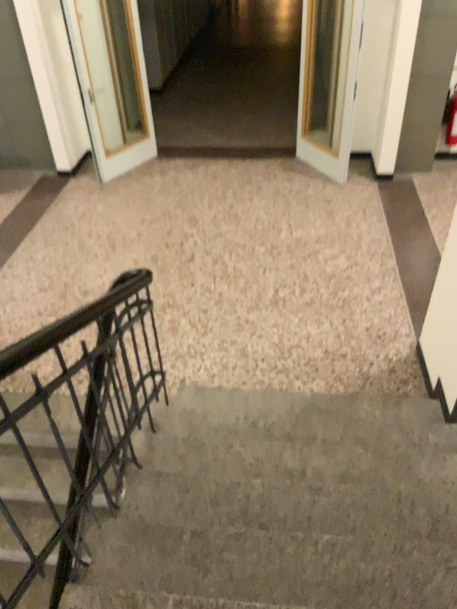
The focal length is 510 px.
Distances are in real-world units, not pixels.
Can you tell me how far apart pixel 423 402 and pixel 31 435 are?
2445 mm

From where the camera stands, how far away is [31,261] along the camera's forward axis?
15.4 ft

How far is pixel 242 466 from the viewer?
94.2 inches

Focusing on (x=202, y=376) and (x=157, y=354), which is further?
(x=202, y=376)

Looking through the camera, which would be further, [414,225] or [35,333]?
[414,225]

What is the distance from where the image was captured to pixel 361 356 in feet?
11.8

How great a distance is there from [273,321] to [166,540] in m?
2.27

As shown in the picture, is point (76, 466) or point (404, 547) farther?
point (76, 466)

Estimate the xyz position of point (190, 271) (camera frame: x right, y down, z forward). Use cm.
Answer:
(-33, -24, 450)

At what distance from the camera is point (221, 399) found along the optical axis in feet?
10.2

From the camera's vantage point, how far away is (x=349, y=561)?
1.76 m

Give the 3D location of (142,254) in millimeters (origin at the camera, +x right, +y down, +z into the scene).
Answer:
(-778, -399, 4715)

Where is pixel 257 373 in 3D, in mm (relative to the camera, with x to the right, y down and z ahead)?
(201, 514, 3492)

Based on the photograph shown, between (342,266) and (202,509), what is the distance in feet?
9.43

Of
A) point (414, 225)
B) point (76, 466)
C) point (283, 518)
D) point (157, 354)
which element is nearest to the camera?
point (283, 518)

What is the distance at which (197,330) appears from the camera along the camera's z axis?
390 cm

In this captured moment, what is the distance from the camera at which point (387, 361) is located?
11.6 ft

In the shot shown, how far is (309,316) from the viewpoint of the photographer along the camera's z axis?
397cm

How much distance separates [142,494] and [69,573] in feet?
1.60

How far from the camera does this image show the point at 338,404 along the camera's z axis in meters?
3.04

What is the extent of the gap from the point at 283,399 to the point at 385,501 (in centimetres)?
107

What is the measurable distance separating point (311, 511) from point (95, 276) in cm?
303

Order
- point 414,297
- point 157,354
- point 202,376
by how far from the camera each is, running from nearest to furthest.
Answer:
point 157,354 < point 202,376 < point 414,297
